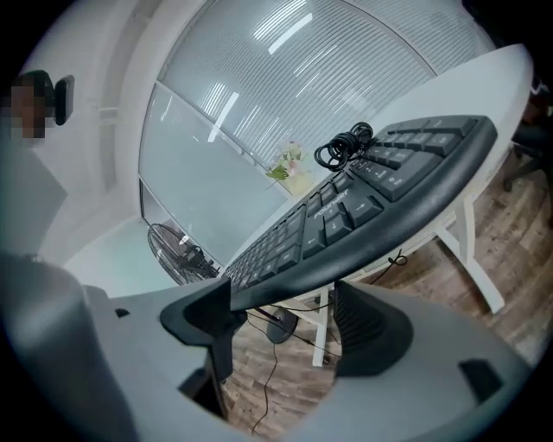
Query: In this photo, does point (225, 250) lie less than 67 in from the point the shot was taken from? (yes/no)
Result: yes
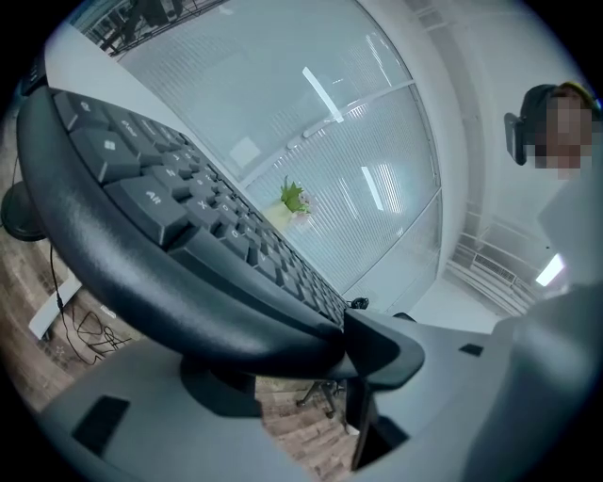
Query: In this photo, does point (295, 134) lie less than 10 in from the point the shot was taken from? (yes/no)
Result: no
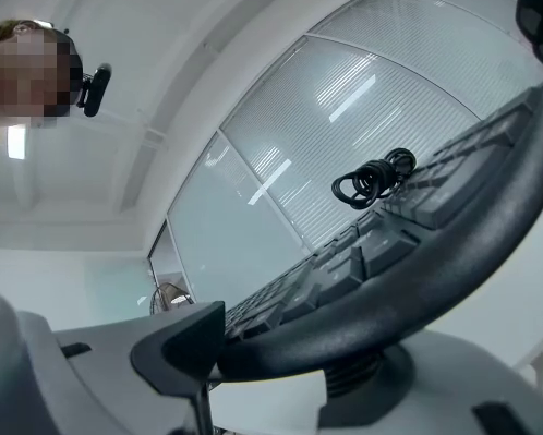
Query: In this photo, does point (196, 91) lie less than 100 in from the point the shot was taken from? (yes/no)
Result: yes
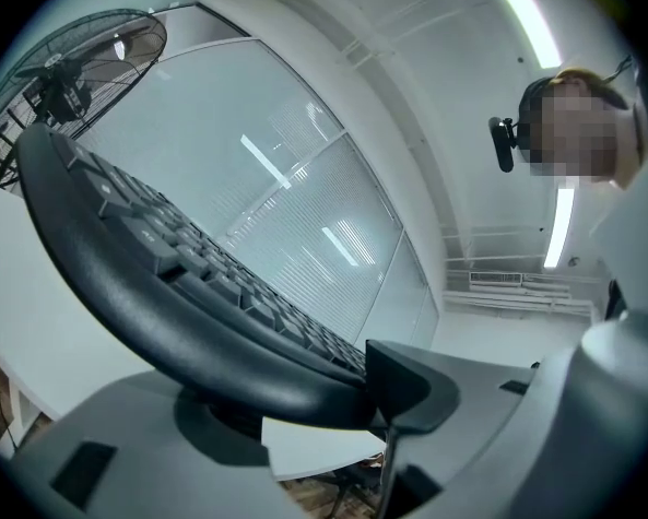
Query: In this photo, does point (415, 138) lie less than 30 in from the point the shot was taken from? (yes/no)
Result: no
